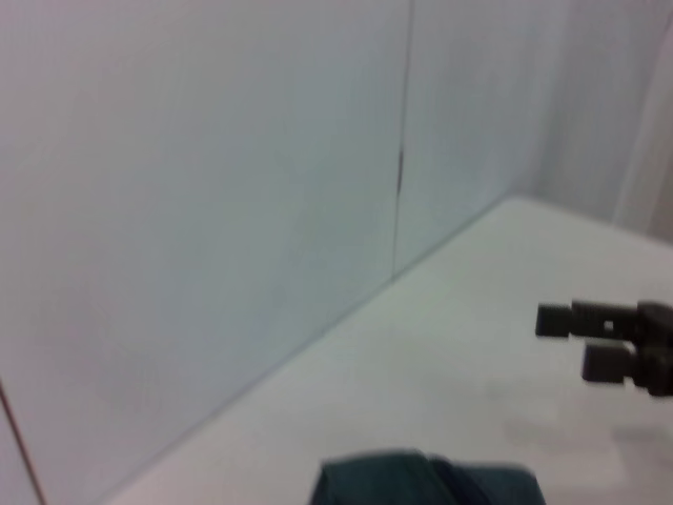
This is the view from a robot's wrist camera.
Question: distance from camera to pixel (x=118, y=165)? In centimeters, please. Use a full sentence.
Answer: Pixel (x=118, y=165) appears at a camera distance of 35.9 centimeters.

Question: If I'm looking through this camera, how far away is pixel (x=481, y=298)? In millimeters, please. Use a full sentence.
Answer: The z-distance from the camera to pixel (x=481, y=298) is 655 millimeters.

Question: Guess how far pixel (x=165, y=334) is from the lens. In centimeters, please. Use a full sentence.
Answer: The camera sees pixel (x=165, y=334) at a depth of 44.2 centimeters.

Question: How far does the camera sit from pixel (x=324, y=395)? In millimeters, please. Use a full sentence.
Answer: The camera is separated from pixel (x=324, y=395) by 540 millimeters.

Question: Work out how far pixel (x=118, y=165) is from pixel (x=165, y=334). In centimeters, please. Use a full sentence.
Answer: From pixel (x=118, y=165) to pixel (x=165, y=334) it is 13.3 centimeters.

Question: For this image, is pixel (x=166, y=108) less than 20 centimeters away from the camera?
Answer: No.

